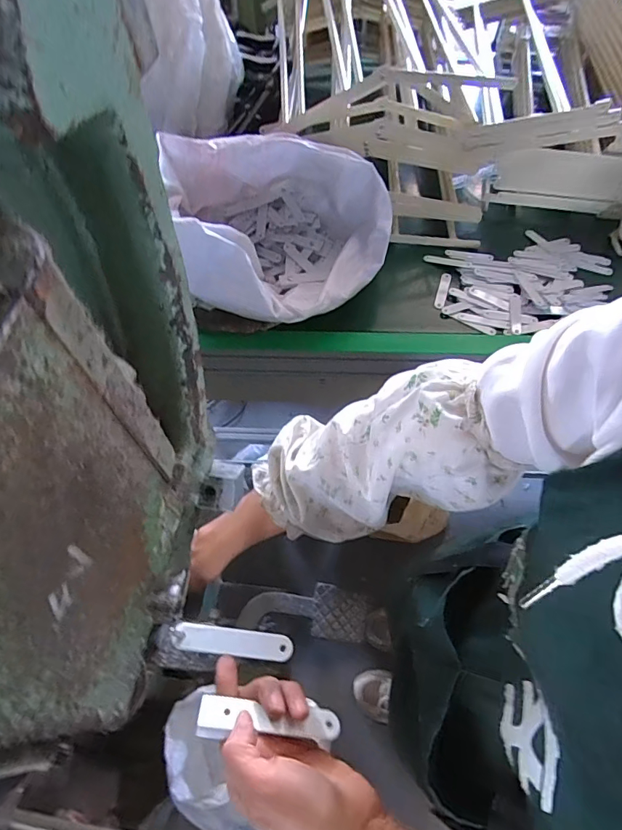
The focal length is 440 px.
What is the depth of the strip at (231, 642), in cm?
32.9
